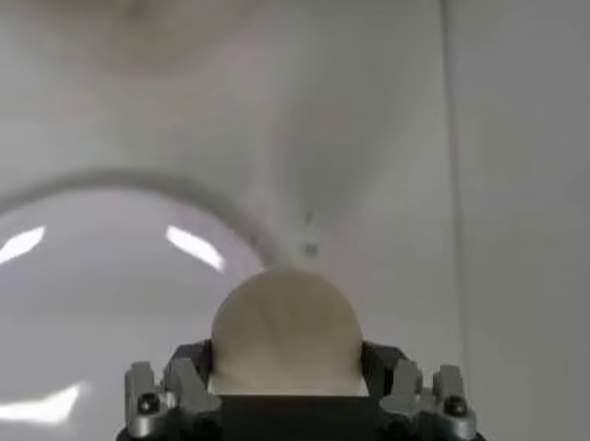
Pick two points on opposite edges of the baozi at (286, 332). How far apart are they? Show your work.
Real size ~ 7.1 cm
Edges: (211, 332), (360, 332)
Size in the image = 360 - 211 = 149 px
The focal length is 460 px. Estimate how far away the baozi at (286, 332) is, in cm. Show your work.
Distance from the camera = focal length * real size / size in the image = 460 * 7.1 / 149 = 21.9 cm
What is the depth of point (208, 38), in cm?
39.9
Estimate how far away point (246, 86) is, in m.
0.402
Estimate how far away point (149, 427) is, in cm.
14.2
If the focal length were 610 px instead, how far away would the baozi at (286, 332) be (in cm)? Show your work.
Distance from the camera = focal length * real size / size in the image = 610 * 7.1 / 149 = 29.1 cm
